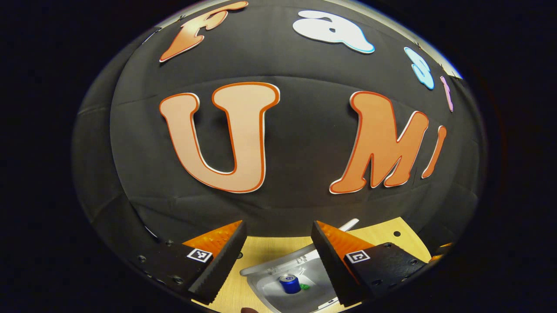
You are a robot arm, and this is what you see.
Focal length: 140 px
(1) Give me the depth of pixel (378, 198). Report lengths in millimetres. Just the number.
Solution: 432
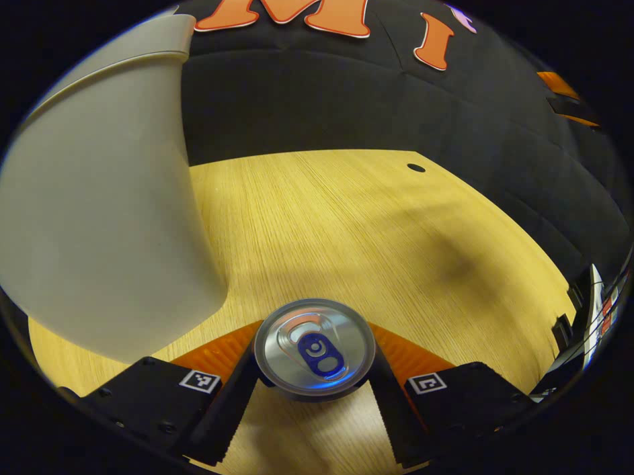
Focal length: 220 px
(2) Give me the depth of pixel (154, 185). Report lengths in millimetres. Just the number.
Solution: 105
